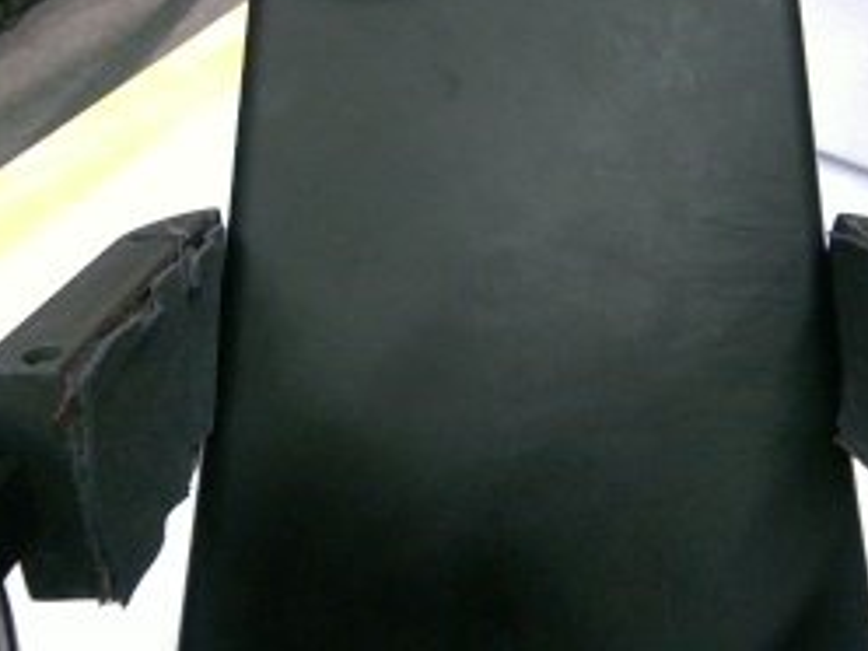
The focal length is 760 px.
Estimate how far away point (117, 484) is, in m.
0.068
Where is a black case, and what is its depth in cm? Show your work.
Position in the image: (526, 467)
Edge pixels: (232, 231), (820, 231)
Apparent span = 820 − 232 = 588 px
Physical span ≈ 6.9 cm
Distance from the camera = focal length × physical span ÷ apparent span = 760 × 6.9 ÷ 588 = 8.9 cm
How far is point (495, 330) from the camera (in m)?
0.089
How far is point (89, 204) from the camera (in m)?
0.365
